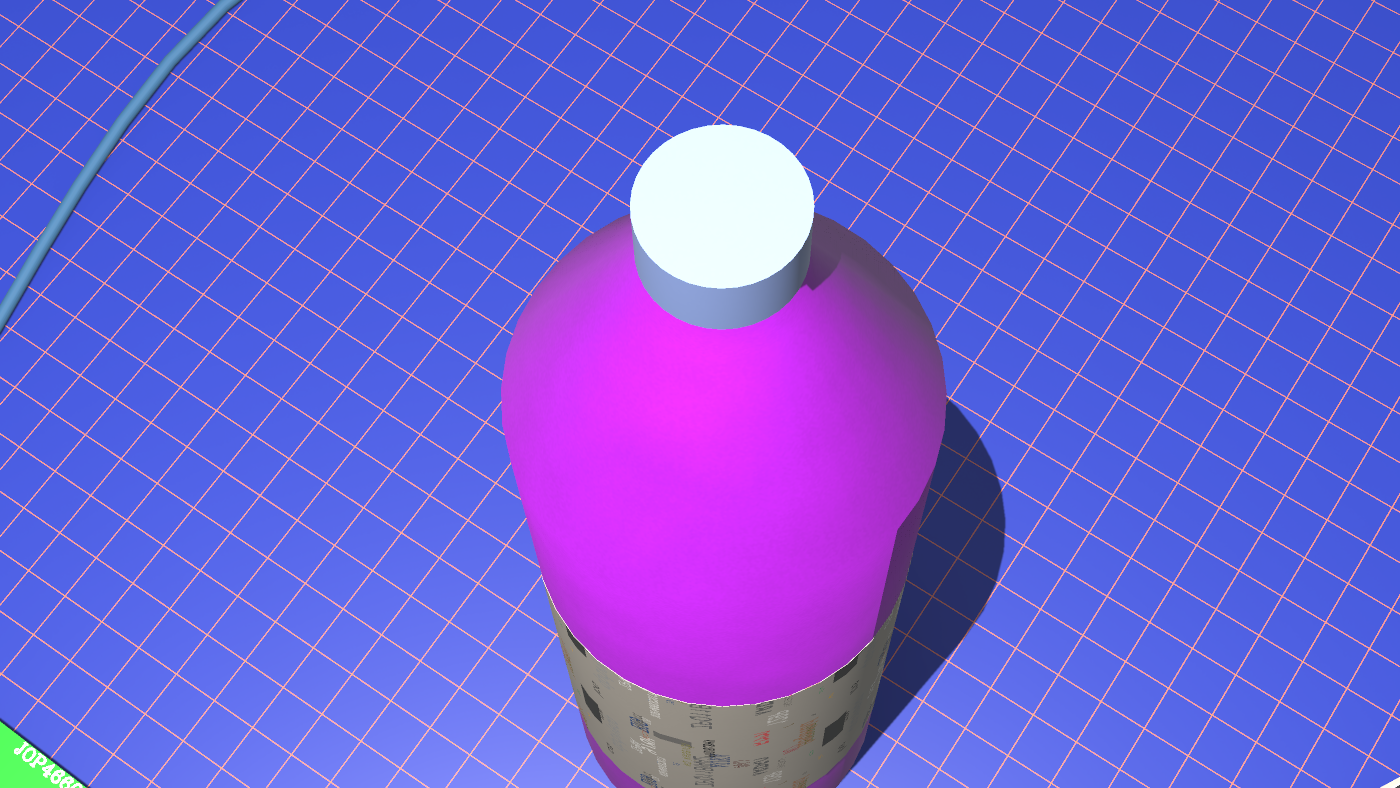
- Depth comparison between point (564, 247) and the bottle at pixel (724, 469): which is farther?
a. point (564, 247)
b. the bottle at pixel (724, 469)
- a.
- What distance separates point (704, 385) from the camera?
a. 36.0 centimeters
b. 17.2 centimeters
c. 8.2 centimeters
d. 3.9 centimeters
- a.
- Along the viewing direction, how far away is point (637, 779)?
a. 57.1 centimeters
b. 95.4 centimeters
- a.
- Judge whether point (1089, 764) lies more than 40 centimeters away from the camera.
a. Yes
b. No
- a.
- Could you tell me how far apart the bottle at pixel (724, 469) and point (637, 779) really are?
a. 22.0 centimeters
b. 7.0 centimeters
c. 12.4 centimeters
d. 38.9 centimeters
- a.
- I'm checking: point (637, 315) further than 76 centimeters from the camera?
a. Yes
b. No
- b.
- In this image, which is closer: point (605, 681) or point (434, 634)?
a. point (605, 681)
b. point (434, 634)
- a.
